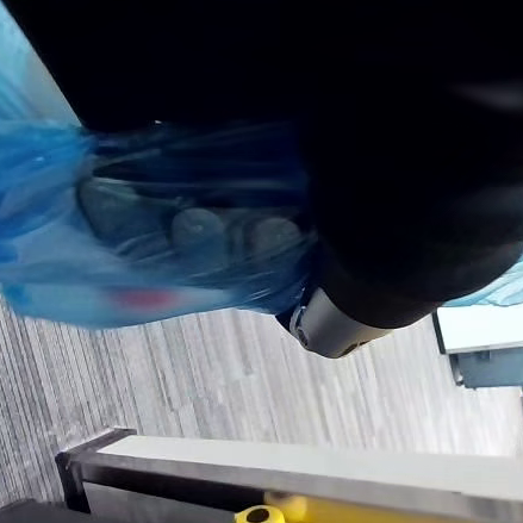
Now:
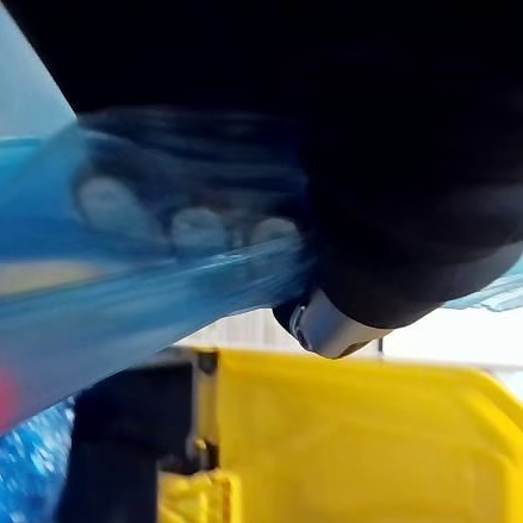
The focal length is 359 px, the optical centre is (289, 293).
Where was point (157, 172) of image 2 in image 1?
moved
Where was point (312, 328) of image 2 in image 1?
on the gripper
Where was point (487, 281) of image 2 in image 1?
on the gripper
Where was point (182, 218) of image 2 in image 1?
moved
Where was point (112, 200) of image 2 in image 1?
moved
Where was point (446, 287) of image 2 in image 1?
on the gripper
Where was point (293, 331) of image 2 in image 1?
on the gripper
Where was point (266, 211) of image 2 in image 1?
moved
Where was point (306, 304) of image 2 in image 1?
on the gripper
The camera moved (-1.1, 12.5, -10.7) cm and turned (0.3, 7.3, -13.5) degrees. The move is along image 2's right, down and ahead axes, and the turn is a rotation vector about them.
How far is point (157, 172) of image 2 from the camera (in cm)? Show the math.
In image 1: it moved, so can't triangulate
Depth by eye ≈ 9.1 cm
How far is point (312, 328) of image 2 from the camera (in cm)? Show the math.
In image 1: it moves with the camera, so can't triangulate
Depth by eye ≈ 11.0 cm
